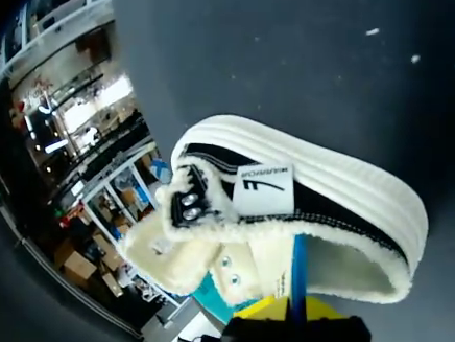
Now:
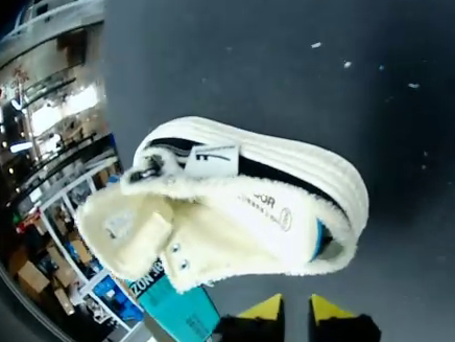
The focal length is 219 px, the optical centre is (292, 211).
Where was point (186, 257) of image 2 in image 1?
[236, 272]
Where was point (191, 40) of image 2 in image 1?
[210, 32]
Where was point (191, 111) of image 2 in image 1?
[227, 108]
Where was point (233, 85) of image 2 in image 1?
[270, 82]
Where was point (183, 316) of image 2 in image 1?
hidden
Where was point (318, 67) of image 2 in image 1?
[376, 63]
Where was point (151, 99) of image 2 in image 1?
[180, 97]
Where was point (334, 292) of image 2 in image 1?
hidden
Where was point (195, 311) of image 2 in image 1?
hidden
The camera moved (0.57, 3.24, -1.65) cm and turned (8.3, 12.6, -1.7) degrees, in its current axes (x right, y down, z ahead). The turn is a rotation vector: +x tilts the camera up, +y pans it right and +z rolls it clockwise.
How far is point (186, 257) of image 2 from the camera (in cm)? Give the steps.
In image 1: (236, 272)
Lens distortion: too large to triangulate
Estimated depth ≈ 16.4 cm
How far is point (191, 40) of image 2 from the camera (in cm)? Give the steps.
In image 1: (210, 32)
Lens distortion: too large to triangulate
Estimated depth ≈ 13.7 cm
